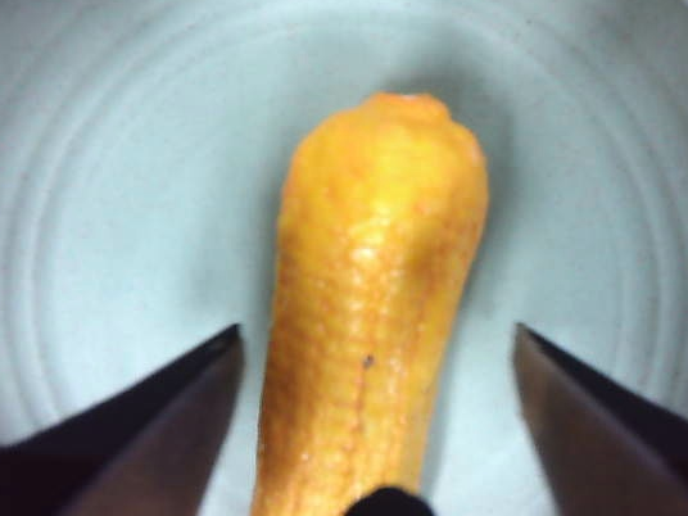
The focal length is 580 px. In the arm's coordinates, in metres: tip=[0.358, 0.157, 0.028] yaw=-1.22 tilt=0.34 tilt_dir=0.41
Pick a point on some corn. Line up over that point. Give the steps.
Corn: at (370, 320)
Where the gripper would land: (379, 338)
Gap right in the image ≈ -0.001 m
Gap up in the image ≈ 0.008 m
Image right, in the arm's axes = (cos(yaw), sin(yaw)) = (cos(-1.22), sin(-1.22)) = (0.344, -0.939)
Image up, in the arm's axes = (-sin(yaw), cos(yaw)) = (0.939, 0.344)
Move = gap right · image right + gap up · image up = -0.001 · (0.344, -0.939) + 0.008 · (0.939, 0.344) = (0.007, 0.004) m
Target = tip + move = (0.358, 0.157) + (0.007, 0.004) = (0.365, 0.161) m
Length of the move = √(0.007² + 0.004²) = 0.008 m
Lined up before moving (within 0.02 m)? 0.008 < 0.02, so yes
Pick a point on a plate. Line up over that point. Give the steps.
Plate: at (99, 177)
Where the gripper would land: (379, 338)
Gap right in the image ≈ -0.070 m
Gap up in the image ≈ 0.036 m
Image right, in the arm's axes = (cos(yaw), sin(yaw)) = (cos(-1.22), sin(-1.22)) = (0.344, -0.939)
Image up, in the arm's axes = (-sin(yaw), cos(yaw)) = (0.939, 0.344)
Move = gap right · image right + gap up · image up = -0.070 · (0.344, -0.939) + 0.036 · (0.939, 0.344) = (0.010, 0.078) m
Target = tip + move = (0.358, 0.157) + (0.010, 0.078) = (0.368, 0.235) m
Length of the move = √(0.010² + 0.078²) = 0.079 m
Lined up before moving (within 0.02 m)? 0.079 ≥ 0.02, so no
